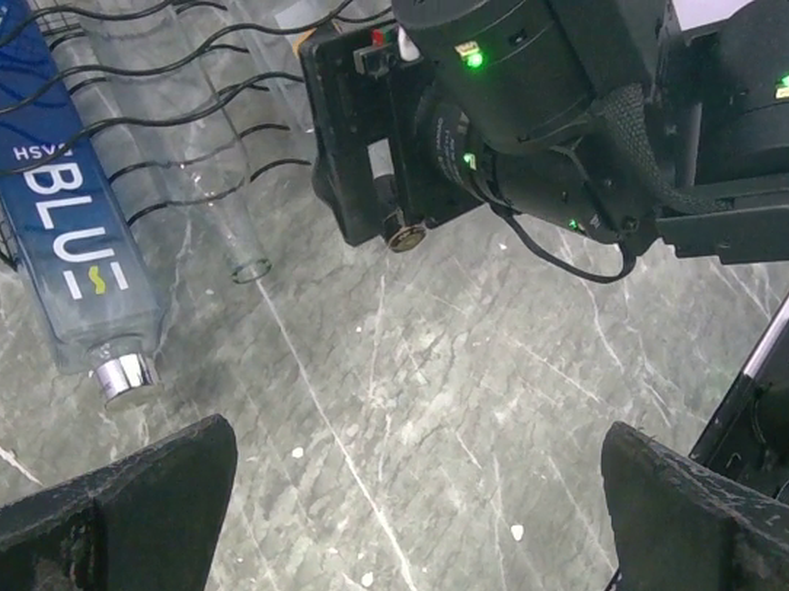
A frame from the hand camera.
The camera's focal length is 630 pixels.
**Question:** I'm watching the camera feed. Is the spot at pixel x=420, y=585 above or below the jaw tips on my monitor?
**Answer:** below

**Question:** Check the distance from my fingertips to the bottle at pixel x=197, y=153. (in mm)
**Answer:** approx 395 mm

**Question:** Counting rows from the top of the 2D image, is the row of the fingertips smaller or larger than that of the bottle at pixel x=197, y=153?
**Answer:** larger

